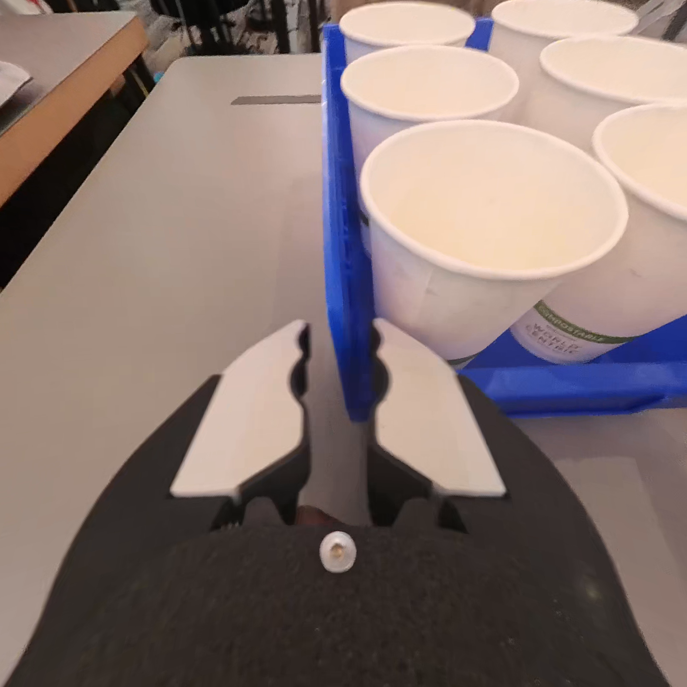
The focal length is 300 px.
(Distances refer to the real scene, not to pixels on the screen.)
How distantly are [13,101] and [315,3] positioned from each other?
1896 mm

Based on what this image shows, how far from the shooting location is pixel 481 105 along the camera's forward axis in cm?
14.8

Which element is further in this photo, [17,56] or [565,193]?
[17,56]

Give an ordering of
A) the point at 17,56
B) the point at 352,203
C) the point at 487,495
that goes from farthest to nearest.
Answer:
the point at 17,56, the point at 352,203, the point at 487,495

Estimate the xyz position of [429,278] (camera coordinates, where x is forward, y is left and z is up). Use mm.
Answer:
(99, -28, 22)

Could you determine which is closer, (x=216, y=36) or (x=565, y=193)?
(x=565, y=193)

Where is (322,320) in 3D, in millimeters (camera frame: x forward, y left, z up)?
(214, 15, 16)

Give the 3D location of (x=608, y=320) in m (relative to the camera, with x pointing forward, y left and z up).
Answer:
(0.146, -0.129, 0.011)

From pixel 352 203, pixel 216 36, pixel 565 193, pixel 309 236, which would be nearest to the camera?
pixel 565 193

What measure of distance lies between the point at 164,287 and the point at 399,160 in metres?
0.198

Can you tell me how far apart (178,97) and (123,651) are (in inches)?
22.09

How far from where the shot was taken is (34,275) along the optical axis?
0.240 meters

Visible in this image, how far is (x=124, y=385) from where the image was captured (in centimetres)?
18.9

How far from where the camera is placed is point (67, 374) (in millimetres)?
194

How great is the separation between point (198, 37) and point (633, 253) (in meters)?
3.332

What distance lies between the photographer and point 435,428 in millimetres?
76

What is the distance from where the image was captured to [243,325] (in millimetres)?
213

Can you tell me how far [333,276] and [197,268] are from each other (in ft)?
0.616

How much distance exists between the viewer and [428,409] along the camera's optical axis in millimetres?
81

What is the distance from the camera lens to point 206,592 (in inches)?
1.74

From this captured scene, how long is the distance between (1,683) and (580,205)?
29.7 centimetres

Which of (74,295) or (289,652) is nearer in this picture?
(289,652)

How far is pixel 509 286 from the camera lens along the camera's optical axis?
0.299 ft
